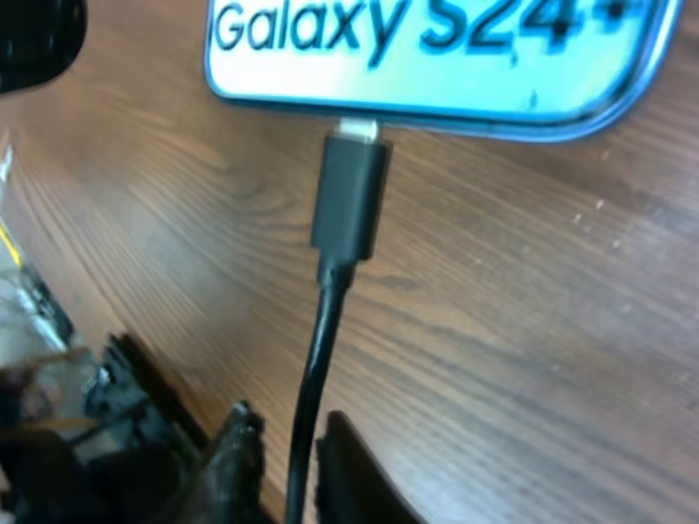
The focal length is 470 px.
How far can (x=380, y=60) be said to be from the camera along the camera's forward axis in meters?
0.070

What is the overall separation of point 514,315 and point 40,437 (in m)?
0.292

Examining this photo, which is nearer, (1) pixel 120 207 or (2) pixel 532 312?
(2) pixel 532 312

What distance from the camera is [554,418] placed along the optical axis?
240mm

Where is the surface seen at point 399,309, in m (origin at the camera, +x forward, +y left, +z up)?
(0.288, -0.029, -0.028)

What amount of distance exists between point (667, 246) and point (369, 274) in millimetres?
150

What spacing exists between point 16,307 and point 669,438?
3.114m

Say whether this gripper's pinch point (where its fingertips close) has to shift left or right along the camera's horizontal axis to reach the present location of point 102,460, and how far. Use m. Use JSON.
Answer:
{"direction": "left", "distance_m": 0.159}

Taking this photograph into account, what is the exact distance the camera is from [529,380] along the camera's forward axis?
24.7cm

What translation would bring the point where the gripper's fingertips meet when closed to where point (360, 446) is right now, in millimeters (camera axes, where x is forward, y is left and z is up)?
(-18, -12, 5)

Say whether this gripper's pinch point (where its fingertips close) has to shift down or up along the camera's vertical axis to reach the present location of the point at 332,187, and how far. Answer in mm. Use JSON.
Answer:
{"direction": "up", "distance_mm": 47}

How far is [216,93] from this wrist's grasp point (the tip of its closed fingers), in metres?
0.069

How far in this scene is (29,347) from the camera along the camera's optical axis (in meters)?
2.441

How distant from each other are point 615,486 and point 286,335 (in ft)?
0.670

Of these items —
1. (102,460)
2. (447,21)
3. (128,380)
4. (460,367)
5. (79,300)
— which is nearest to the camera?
(447,21)

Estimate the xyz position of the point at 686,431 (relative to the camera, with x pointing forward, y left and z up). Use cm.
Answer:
(21.2, -14.0, -7.1)

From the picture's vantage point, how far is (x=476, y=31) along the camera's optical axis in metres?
0.062

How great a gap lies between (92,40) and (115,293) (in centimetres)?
30.2

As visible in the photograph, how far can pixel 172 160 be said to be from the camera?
0.420 meters

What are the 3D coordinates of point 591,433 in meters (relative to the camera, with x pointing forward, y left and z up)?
(0.231, -0.111, -0.079)

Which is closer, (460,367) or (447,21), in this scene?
(447,21)

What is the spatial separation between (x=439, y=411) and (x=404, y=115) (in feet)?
0.761

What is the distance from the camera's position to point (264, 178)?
0.354m

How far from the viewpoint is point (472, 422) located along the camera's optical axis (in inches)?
10.29

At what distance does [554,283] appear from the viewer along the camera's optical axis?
0.242 metres

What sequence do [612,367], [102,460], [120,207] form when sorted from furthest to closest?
[120,207] > [102,460] > [612,367]

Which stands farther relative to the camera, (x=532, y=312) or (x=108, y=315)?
(x=108, y=315)
